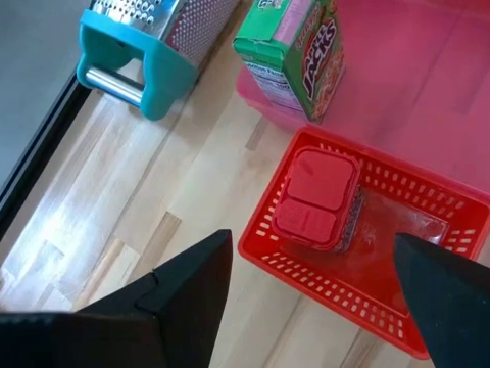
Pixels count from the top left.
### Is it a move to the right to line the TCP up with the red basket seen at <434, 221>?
yes

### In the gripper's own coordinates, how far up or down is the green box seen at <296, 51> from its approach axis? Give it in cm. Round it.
up by 7 cm

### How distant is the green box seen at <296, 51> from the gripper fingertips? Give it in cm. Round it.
16 cm

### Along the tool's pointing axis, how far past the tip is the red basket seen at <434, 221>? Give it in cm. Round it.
15 cm

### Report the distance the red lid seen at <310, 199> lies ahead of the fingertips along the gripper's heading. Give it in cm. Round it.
11 cm

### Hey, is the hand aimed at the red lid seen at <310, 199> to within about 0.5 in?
no

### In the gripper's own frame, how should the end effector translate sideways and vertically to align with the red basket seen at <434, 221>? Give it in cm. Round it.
right by 11 cm, down by 6 cm

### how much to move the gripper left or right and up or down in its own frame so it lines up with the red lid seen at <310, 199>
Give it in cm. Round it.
right by 1 cm, down by 3 cm

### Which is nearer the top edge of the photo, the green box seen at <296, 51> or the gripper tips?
the green box seen at <296, 51>

